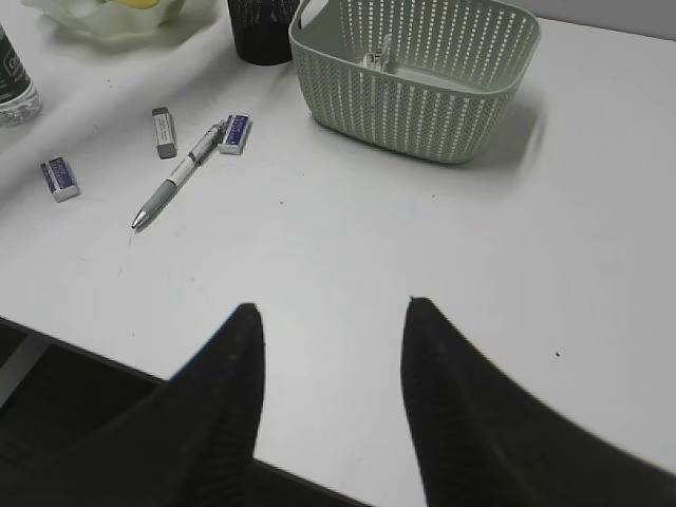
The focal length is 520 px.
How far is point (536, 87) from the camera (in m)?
0.53
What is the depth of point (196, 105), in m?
0.53
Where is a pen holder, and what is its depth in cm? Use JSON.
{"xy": [261, 21], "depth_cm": 53.9}
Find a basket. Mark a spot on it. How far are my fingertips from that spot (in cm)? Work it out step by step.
Where the fingertips would meet: at (335, 342), depth ~ 12.1 cm
Basket: at (461, 53), depth ~ 52.0 cm
Forward = object depth - fingertip depth = 52.0 - 12.1 = 39.9 cm
Right of the fingertips ~ 12.1 cm
Down from the fingertips ~ -20.6 cm
Total distance = sqrt(forward**2 + right**2 + down**2) = sqrt(39.9**2 + 12.1**2 + (-20.6)**2) = 46.5 cm
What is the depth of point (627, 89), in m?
0.53
